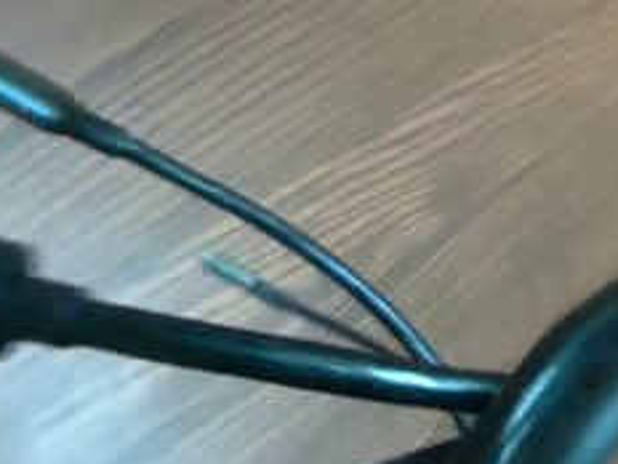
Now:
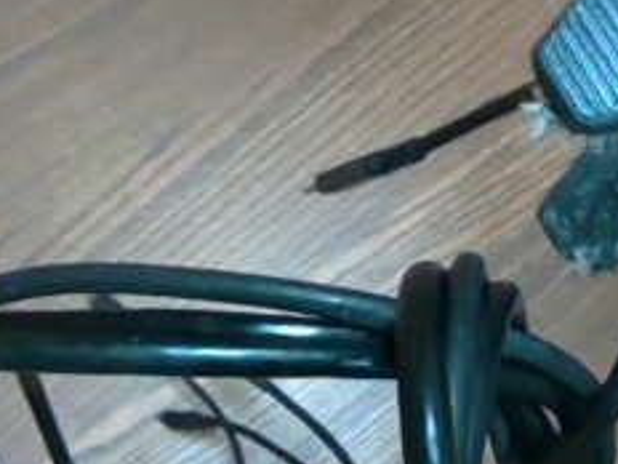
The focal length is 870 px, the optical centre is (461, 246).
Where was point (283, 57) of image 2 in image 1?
[59, 57]
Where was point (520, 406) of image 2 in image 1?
moved
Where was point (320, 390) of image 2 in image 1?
[70, 453]
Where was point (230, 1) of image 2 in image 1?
out of view
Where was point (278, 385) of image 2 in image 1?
hidden
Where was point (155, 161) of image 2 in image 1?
out of view
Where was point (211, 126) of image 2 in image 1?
out of view
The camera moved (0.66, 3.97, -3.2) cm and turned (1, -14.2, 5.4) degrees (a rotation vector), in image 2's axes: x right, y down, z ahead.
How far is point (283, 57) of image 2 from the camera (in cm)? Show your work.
Same point in image 1: (59, 57)
Lens distortion: small
Corrected for the turn = (59, 57) rotated by (-1, 14.2, -5.4) degrees = (285, 113)
Disparity in y = 113 - 57 = 56 px
Pixels from centre = 113 - 246 = -133 px
Depth = (focal length * move down - pixels from centre * move ahead) / disparity = (870 * 3.97 - (-133) * (-3.2)) / 56 = (3453.9 - 425.6) / 56 = 3028.3 / 56 = 54.1 cm
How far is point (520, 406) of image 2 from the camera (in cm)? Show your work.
Same point in image 1: it moved, so can't triangulate
Depth ~ 12.0 cm
